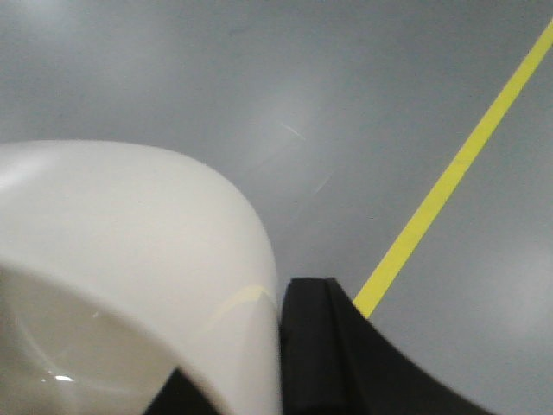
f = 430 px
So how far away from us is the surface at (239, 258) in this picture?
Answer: 10.6 cm
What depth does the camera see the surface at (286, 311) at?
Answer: 10.1 cm
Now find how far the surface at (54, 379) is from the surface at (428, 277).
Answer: 110.6 cm
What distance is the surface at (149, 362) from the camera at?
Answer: 15.1 cm
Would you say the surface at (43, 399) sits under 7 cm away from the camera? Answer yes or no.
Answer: no
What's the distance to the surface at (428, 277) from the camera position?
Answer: 113.7 cm
